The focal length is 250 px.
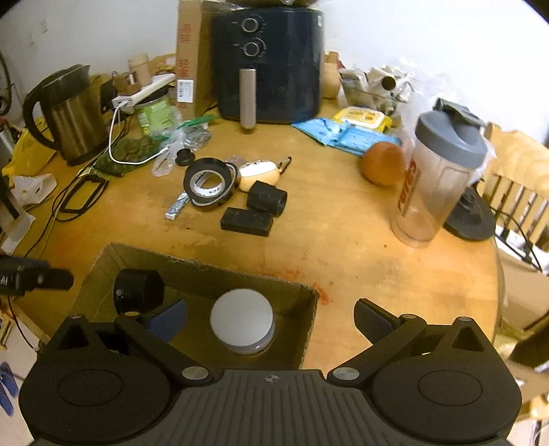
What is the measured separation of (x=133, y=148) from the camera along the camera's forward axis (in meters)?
0.463

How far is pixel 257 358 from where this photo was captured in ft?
0.796

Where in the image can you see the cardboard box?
[305,326]

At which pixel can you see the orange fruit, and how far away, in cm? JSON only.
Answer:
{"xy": [383, 164], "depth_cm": 38.0}

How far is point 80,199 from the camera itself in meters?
0.432

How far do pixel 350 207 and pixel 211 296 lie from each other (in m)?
0.245

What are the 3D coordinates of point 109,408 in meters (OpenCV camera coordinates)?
(-0.033, 0.035, 0.036)

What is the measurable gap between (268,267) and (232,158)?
0.246 m

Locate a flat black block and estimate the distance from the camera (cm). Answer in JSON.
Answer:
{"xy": [247, 221], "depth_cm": 34.9}

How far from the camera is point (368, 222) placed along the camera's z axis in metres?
0.364

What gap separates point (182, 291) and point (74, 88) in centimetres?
59.3

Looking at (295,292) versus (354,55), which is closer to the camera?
(295,292)

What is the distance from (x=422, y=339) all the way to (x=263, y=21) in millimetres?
555

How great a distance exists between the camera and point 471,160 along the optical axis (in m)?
0.199

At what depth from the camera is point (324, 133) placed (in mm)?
500

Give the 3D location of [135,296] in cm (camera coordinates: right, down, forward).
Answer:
(-13.7, 5.9, 23.0)

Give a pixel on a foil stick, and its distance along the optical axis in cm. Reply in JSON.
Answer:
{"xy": [177, 206], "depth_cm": 38.3}

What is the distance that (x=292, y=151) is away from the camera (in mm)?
490

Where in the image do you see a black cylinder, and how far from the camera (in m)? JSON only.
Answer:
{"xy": [267, 198], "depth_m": 0.349}

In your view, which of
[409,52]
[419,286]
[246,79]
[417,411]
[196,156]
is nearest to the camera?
[417,411]

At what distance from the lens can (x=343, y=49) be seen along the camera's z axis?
637 millimetres

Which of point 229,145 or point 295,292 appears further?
point 229,145

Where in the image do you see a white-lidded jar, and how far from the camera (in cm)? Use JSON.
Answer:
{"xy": [242, 321], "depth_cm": 20.5}
